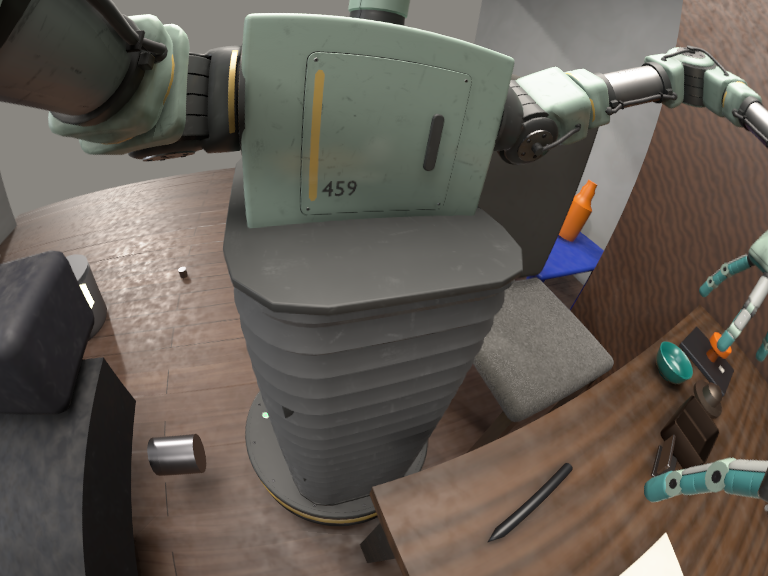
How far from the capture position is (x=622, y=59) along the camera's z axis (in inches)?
51.84

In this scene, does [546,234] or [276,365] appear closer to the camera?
[276,365]

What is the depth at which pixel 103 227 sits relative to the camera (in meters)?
1.920

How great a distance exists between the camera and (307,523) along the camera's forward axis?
795 millimetres

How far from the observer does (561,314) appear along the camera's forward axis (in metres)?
1.023

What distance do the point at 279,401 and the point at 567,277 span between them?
2.417 metres

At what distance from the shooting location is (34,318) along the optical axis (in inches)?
14.37

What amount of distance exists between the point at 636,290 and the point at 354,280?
1.363 m

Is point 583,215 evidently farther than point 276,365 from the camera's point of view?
Yes

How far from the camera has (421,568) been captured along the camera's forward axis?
23.7 cm

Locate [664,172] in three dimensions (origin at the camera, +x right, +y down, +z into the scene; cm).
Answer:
(109.9, -45.3, 82.9)

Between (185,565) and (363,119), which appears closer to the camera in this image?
(363,119)

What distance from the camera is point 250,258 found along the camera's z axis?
252mm

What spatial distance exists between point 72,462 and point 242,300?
0.668 metres

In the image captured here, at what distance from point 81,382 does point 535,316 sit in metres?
1.389

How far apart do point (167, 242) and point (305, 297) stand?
2.226 meters

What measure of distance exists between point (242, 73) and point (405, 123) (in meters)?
0.157

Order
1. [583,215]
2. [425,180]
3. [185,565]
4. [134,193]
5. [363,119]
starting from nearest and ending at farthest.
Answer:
[363,119], [425,180], [185,565], [583,215], [134,193]

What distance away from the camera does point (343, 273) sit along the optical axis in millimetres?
253

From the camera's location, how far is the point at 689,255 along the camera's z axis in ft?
2.598

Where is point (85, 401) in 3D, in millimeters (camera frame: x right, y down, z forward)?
(-726, 276, 486)

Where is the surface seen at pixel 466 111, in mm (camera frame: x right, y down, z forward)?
(86, -184, 286)

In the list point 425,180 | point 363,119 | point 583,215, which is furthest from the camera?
point 583,215
